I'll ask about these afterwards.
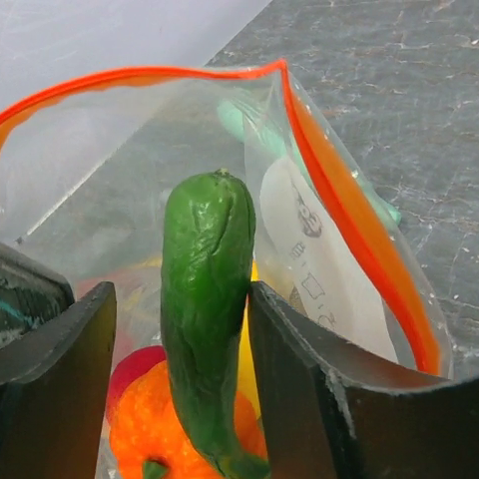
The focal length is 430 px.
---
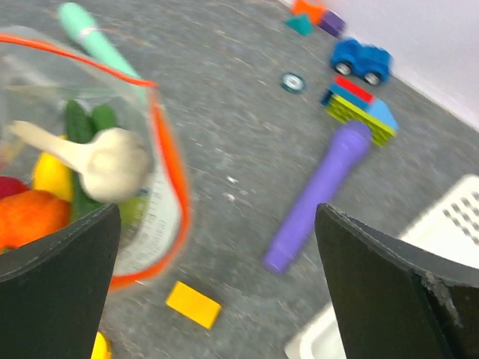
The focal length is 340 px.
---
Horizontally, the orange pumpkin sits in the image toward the left.
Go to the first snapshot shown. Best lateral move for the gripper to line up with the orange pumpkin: left.
